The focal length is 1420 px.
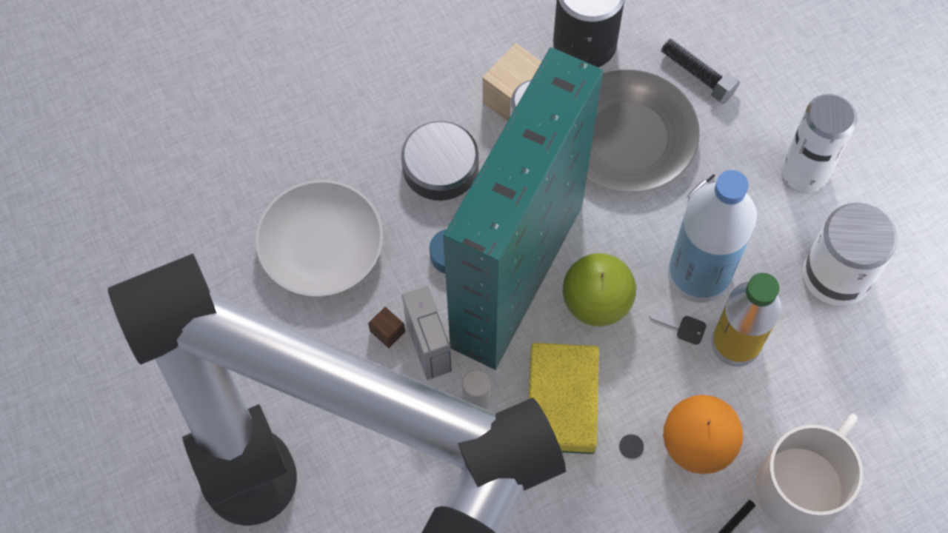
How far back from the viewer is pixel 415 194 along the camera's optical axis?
1.567 metres

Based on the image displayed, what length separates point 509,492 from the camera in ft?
3.944

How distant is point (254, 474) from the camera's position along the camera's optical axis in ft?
4.354

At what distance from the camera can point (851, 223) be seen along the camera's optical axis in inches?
56.28

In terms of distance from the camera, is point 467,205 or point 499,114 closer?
point 467,205

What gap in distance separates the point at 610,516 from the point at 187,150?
2.025 ft

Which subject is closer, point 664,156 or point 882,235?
point 882,235

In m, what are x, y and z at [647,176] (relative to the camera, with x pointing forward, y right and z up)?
(1.561, 0.191, 0.099)

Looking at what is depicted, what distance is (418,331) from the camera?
1.414 meters

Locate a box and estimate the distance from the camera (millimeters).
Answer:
[426, 332], 1413 millimeters

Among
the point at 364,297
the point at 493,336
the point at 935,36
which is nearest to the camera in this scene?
the point at 493,336

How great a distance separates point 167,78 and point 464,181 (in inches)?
14.66

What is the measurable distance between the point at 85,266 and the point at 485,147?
456 mm

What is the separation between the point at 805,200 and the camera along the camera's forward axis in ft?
5.122

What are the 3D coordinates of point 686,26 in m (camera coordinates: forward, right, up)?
(1.649, 0.247, 0.279)

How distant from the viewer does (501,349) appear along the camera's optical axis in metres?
1.462

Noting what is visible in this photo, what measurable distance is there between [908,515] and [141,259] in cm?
84.5

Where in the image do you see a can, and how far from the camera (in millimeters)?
(849, 254), 1417 millimeters

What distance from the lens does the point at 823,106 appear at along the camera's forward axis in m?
1.454
